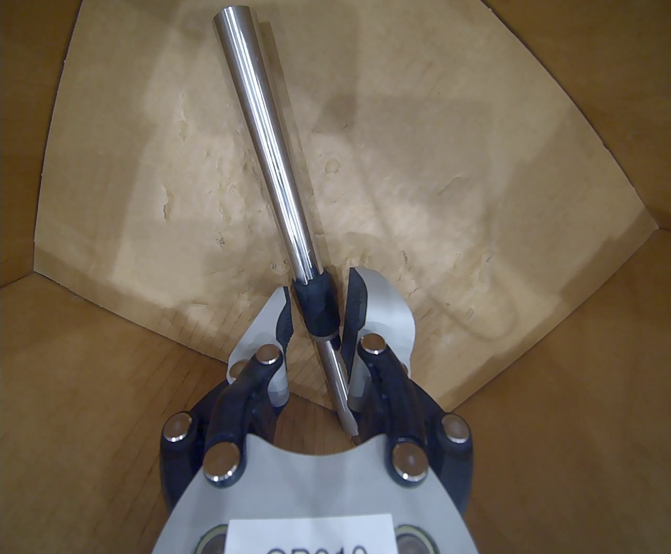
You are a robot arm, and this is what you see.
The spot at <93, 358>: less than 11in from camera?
yes
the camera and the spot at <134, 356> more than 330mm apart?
no
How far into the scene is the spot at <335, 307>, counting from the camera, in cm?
About 14.0cm from the camera.
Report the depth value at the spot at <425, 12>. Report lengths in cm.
9.1cm.
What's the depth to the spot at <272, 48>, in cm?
It's roughly 9.8cm from the lens.
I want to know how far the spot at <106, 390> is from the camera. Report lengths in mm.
Estimated at 122mm.
